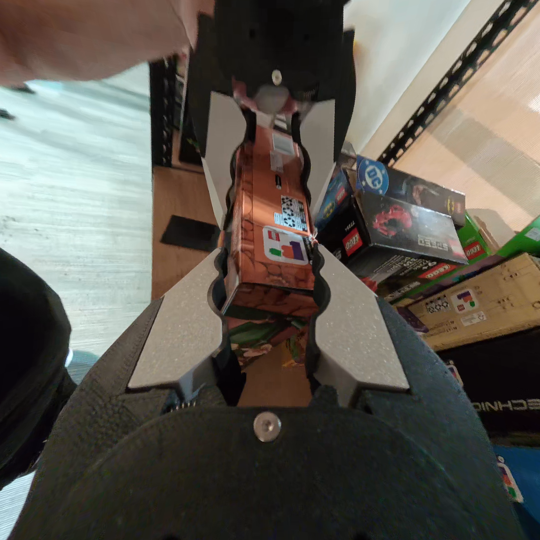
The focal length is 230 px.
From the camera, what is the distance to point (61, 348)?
0.37 m

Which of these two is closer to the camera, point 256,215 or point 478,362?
point 256,215

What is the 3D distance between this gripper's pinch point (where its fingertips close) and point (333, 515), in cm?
12.8

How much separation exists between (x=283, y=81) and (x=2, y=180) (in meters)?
2.40

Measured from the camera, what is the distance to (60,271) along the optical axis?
1394 mm

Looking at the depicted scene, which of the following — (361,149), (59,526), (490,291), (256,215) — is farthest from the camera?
(361,149)

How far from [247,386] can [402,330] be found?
30.9 centimetres

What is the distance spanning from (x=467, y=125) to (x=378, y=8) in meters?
0.58

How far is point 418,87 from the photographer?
593 millimetres

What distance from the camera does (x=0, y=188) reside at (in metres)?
1.53

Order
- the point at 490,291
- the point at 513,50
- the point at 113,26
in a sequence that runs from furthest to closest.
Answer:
the point at 513,50
the point at 490,291
the point at 113,26

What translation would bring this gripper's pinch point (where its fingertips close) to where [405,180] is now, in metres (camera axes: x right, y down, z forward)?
(0.153, -0.087, 0.104)

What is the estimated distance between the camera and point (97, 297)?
139.3 cm

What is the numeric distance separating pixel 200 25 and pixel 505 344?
1.428 ft

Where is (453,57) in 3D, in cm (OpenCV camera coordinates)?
(41.9, -48.6, 51.8)

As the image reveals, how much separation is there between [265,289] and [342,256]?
11.7cm

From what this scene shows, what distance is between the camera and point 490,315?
285 millimetres

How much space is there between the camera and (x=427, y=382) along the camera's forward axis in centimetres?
6.2

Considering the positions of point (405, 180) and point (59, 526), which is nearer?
point (59, 526)

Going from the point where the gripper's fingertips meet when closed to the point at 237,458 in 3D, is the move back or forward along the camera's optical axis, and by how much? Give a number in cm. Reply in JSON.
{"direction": "back", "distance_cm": 10.8}

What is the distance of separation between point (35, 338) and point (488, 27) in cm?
95.4

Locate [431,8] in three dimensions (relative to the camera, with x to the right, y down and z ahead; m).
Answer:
(0.413, -0.671, 0.581)

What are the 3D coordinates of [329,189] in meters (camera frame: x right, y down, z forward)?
(0.069, -0.094, 0.264)

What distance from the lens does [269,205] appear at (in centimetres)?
16.4

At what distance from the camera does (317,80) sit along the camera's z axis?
0.14 metres

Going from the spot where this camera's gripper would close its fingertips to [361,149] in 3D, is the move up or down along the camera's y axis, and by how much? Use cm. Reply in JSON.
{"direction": "up", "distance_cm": 39.5}
